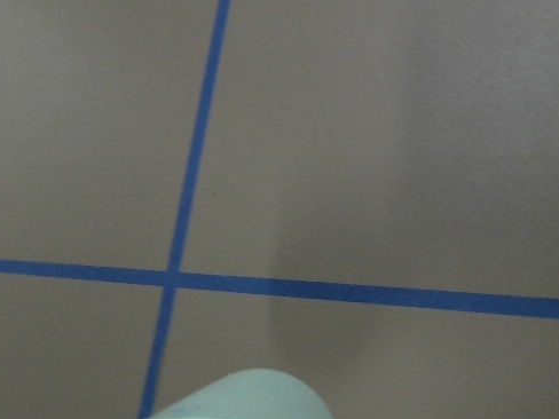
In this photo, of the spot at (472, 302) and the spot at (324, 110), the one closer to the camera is the spot at (472, 302).
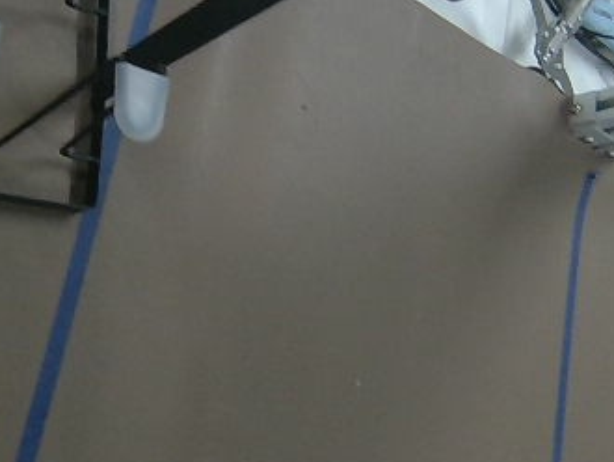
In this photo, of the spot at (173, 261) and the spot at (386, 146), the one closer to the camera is the spot at (173, 261).
